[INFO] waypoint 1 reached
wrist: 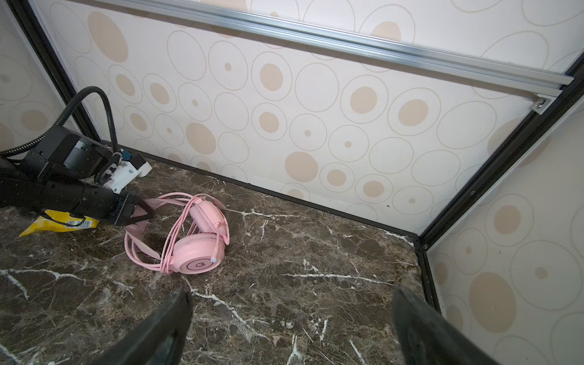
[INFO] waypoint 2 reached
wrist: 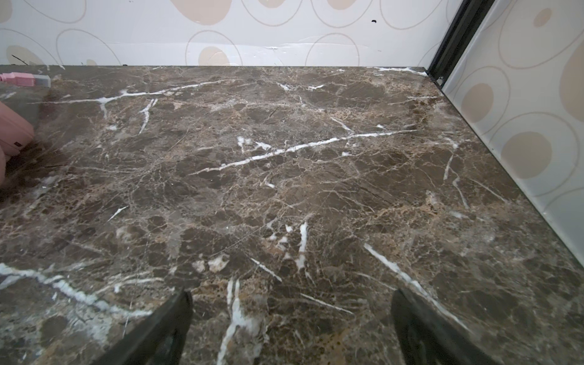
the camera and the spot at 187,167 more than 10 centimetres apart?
Yep.
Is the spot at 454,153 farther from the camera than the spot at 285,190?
Yep.
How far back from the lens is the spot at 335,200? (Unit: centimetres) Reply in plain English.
It's 20.5 centimetres away.
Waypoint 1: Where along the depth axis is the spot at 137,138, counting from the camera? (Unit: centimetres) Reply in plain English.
73.7 centimetres, roughly.
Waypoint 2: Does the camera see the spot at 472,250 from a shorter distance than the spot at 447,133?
Yep.
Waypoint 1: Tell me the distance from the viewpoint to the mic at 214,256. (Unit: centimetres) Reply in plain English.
It's 41.1 centimetres away.
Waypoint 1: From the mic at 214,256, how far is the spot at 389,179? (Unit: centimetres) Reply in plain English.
Around 47.7 centimetres.
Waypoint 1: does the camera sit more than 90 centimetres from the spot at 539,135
Nope.
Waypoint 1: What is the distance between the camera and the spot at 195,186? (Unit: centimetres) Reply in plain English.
About 65.2 centimetres from the camera.
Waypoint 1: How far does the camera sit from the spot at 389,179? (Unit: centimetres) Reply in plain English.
About 57.7 centimetres from the camera.
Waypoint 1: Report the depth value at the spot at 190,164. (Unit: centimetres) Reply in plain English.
Depth: 75.2 centimetres.
